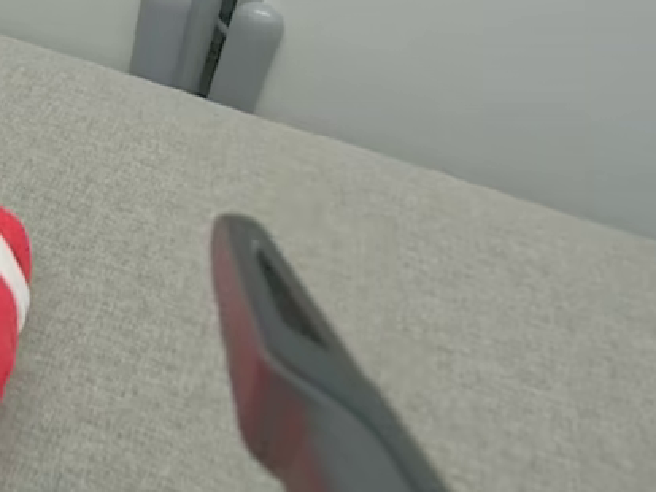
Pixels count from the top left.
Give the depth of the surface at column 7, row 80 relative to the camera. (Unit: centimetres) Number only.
30.1
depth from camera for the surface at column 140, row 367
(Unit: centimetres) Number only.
23.0
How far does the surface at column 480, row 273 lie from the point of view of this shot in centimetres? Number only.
31.2
